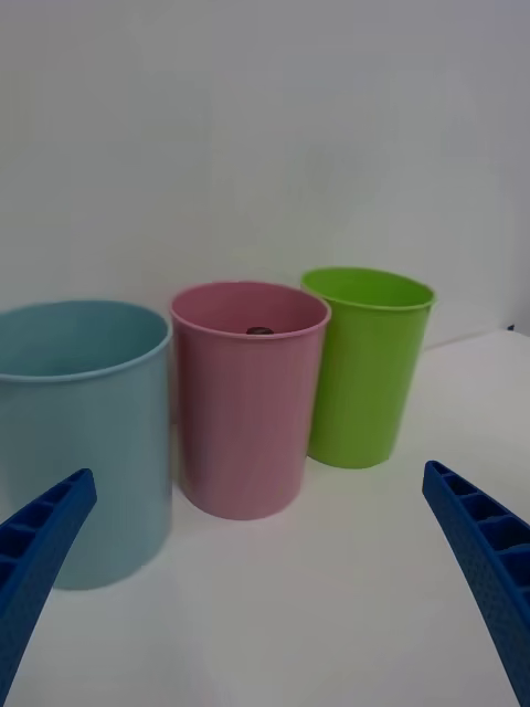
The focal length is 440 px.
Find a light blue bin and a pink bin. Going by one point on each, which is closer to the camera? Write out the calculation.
Light blue bin: at (83, 443), depth: about 31.9 cm
Pink bin: at (248, 413), depth: about 41.0 cm
Comparison: 31.9 < 41.0
Closer: light blue bin
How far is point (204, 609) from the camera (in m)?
0.38
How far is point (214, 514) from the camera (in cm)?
47.6
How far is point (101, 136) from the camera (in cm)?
42.9
